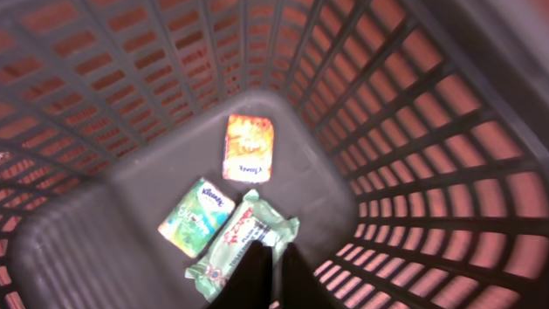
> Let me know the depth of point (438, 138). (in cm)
20.1
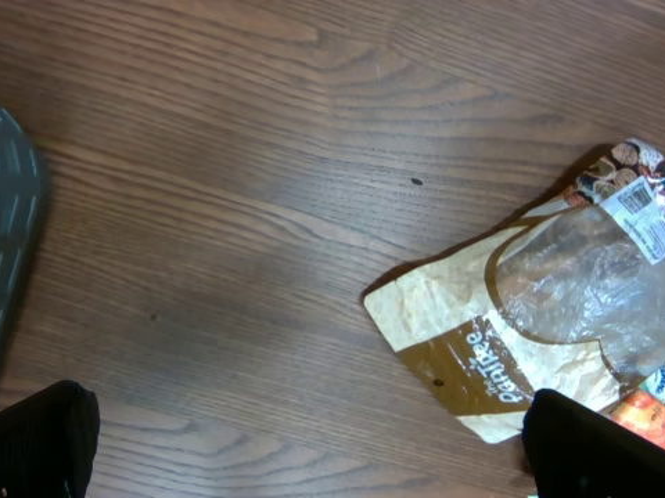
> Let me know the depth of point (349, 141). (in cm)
31.4
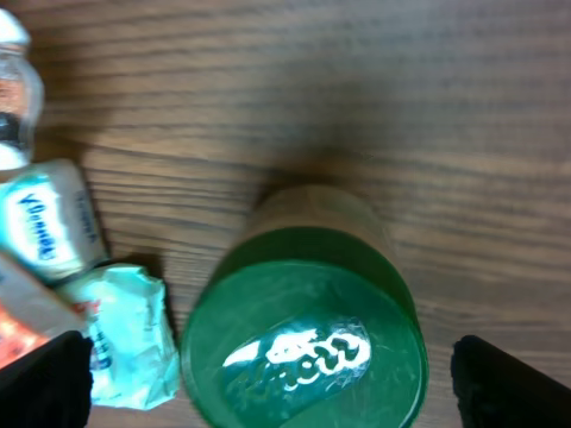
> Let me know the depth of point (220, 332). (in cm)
9.7
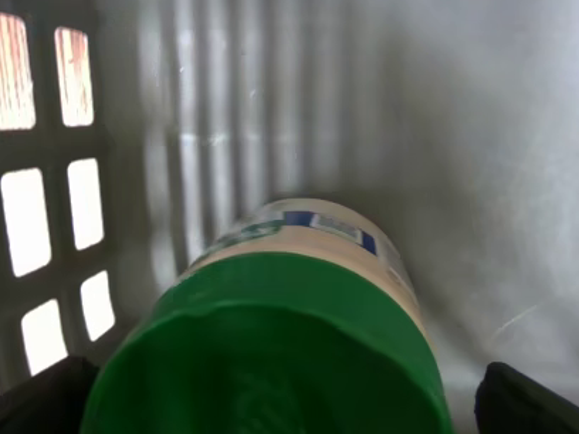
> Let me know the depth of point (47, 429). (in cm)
7.7
